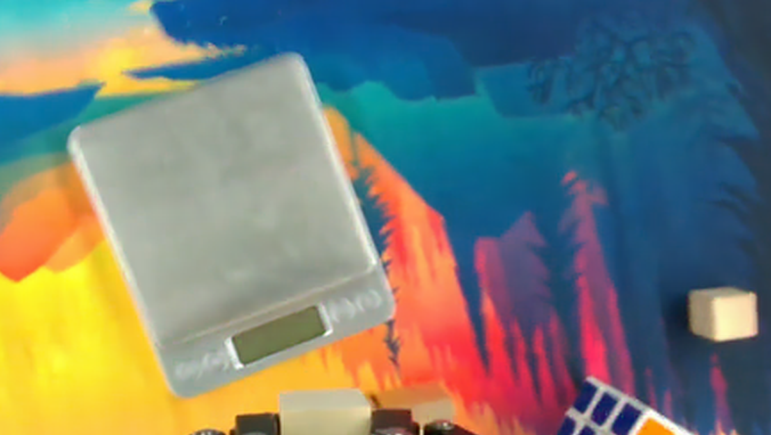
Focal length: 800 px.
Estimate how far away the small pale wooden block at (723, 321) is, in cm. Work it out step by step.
True size: about 2.4 cm
Edges: (723, 287), (723, 341)
Apparent size = 341 - 287 = 54 px
Depth = focal length * true size / apparent size = 800 * 2.4 / 54 = 35.6 cm
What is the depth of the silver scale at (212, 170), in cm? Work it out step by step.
True size: about 12.5 cm
Edges: (182, 93), (284, 359)
Apparent size = sqrt((284 - 182)^2 + (359 - 93)^2) = 285 px
Depth = focal length * true size / apparent size = 800 * 12.5 / 285 = 35.1 cm
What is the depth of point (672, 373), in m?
0.387
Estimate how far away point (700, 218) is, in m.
0.382
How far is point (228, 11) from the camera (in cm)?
35.7
